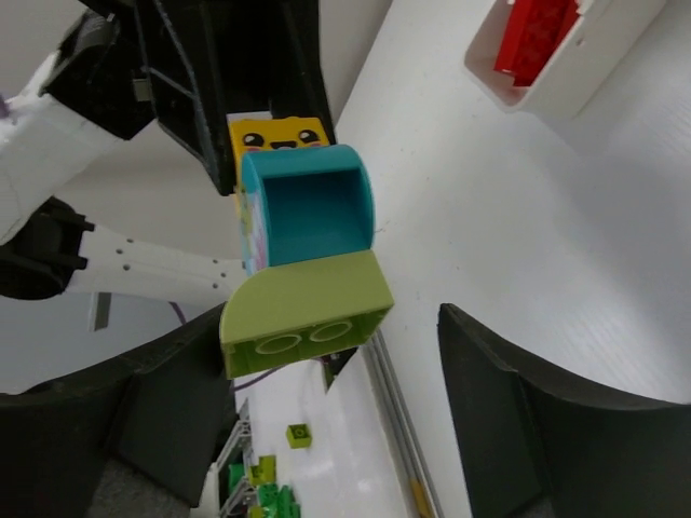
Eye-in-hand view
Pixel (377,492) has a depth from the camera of 18.9 in.
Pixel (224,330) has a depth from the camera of 4.2 in.
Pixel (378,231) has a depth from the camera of 22.1 in.
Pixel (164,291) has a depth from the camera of 19.1 in.
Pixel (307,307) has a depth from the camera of 4.5 in.
